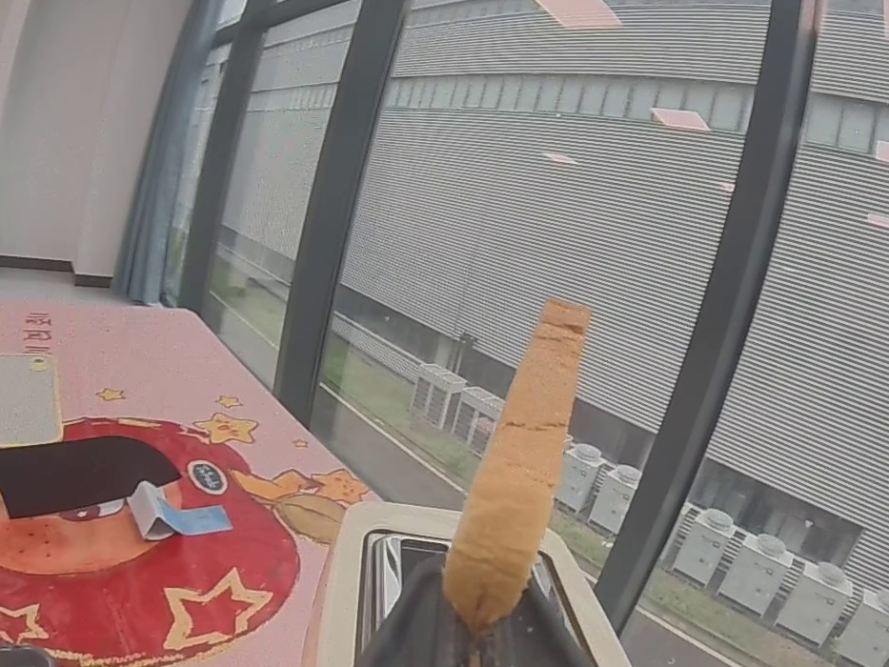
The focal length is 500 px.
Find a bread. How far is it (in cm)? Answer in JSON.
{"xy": [519, 466], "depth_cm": 8.0}
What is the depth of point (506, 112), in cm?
142.3
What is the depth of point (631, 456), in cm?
109.9
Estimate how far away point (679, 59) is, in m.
1.061
